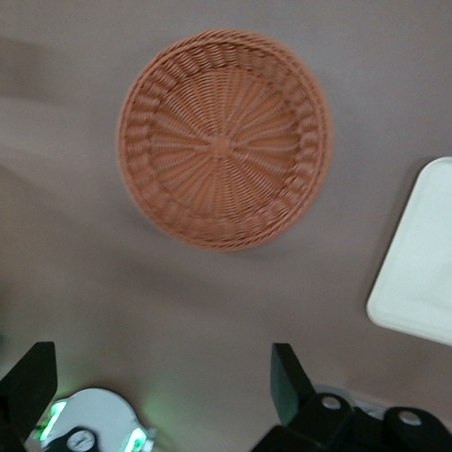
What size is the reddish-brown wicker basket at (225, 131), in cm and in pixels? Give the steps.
True span: about 29.1 cm
Edge pixels: (224, 29), (224, 250)
Span in the image = 250 - 29 = 221 px
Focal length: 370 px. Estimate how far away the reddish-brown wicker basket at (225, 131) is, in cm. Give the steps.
Depth = focal length * true span / span in the image = 370 * 29.1 / 221 = 48.7 cm
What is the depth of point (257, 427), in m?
0.655
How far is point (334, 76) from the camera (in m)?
0.504
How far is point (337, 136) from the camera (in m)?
0.521
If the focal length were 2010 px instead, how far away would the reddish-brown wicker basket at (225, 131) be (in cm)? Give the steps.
Depth = focal length * true span / span in the image = 2010 * 29.1 / 221 = 264.7 cm
